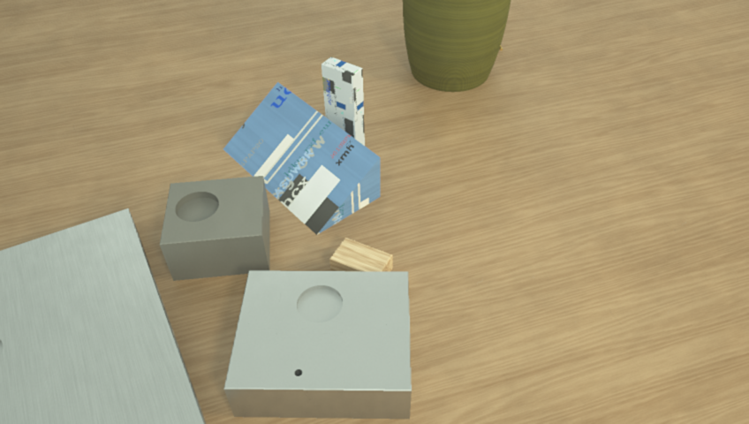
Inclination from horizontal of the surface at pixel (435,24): 88 degrees
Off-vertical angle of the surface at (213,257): 0 degrees
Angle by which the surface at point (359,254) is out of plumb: 90 degrees
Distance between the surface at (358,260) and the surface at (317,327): 0.07 m
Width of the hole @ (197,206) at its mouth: 0.03 m
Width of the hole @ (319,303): 0.03 m
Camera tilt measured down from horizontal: 45 degrees
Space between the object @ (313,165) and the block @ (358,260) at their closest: 0.03 m
